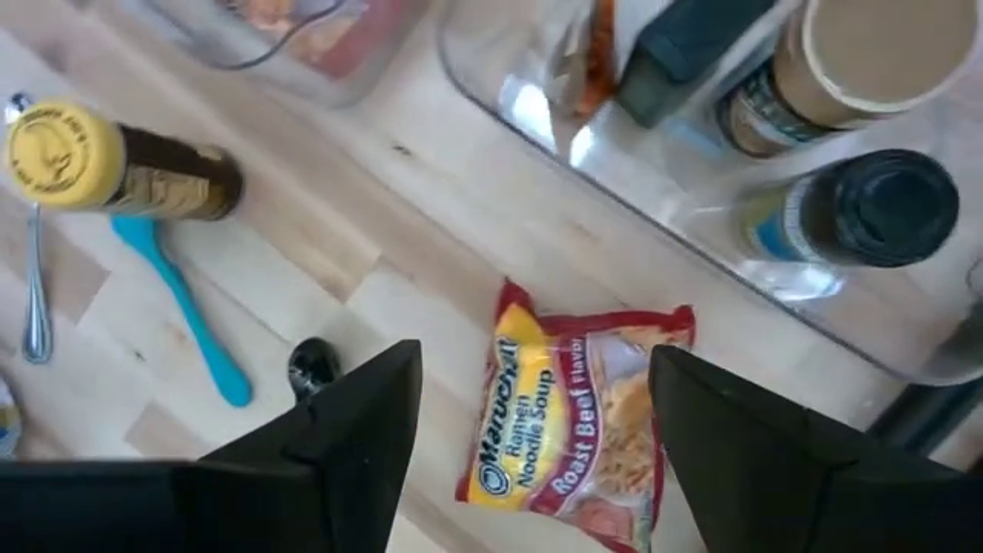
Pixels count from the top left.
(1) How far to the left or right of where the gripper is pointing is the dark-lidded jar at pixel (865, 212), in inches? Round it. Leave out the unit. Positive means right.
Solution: 5
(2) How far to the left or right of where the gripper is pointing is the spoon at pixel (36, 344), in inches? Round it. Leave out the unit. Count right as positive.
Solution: -13
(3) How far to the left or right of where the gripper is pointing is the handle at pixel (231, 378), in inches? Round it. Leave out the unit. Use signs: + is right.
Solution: -7
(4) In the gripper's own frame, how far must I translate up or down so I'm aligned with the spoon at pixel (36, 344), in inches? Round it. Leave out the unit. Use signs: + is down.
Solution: 4
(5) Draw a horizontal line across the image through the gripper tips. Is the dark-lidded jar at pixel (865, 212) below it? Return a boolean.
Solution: False
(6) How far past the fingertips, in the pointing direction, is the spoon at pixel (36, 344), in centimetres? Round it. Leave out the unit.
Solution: 22
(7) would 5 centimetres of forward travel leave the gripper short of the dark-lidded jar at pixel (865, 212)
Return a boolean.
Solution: True
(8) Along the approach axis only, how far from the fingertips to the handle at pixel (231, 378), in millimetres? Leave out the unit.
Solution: 189
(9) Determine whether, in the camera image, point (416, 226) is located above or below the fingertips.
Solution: Above
